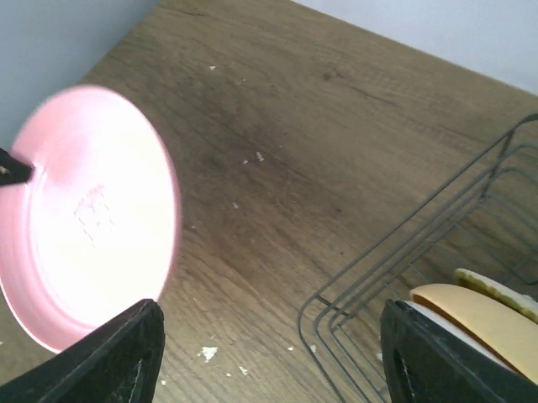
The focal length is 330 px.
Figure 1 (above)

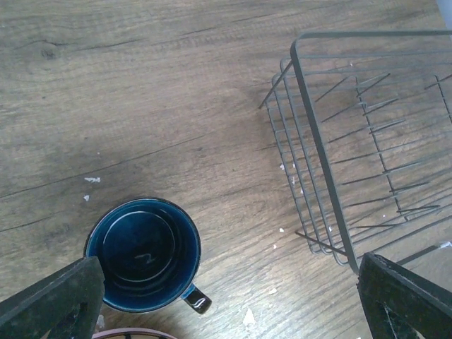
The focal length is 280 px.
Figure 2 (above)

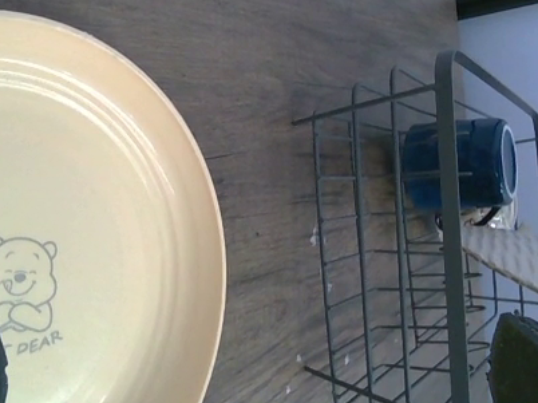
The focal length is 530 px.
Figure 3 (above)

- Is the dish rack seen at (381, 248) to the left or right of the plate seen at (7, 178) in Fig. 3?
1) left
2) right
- 2
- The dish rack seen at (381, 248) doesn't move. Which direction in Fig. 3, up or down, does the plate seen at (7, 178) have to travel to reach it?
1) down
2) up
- 1
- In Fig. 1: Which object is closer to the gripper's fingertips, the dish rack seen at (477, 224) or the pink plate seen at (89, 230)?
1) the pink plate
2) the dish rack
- 1
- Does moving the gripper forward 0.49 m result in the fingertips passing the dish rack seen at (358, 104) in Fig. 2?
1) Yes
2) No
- 1
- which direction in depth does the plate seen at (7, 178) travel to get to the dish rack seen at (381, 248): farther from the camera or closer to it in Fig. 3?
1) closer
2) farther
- 2
